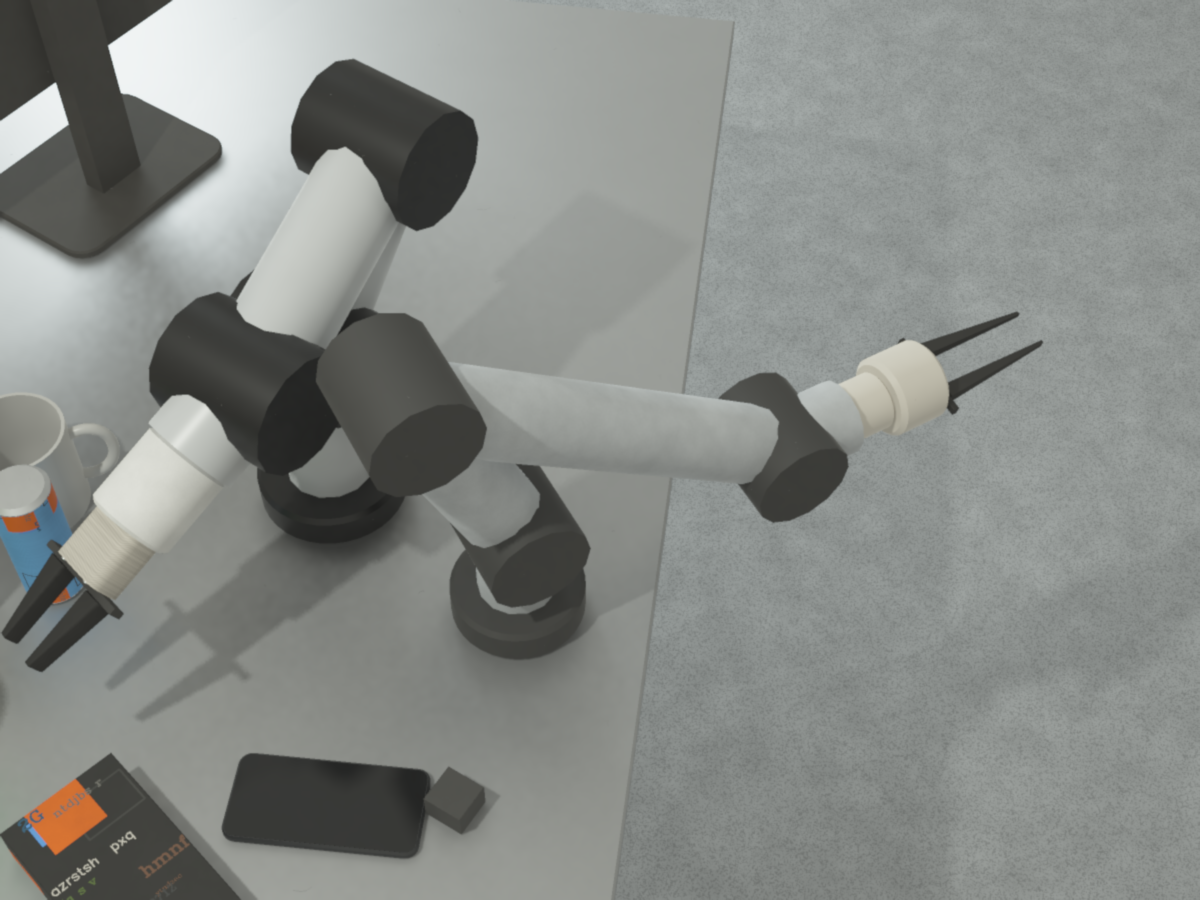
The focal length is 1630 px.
Q1. From where this photo was taken, how far away is the can at column 32, row 523? Roughly is fine. Use a full sentence.
A1. The camera is separated from the can at column 32, row 523 by 1.3 m.

Q2. Can you tell me which is farther away, the phone at column 327, row 805 or the spot at column 998, row 845? Use a full sentence.
A2. In terms of distance to the camera, between the phone at column 327, row 805 and the spot at column 998, row 845 the larger belongs to the spot at column 998, row 845.

Q3. Is the spot at column 543, row 446 less than 1.6 m away from where the picture was taken?
A3. yes

Q4. What's the camera depth reading for the block at column 454, row 800? Roughly is fine. Use a full sentence.
A4. As far as I can tell, the block at column 454, row 800 is 1.3 m from the camera.

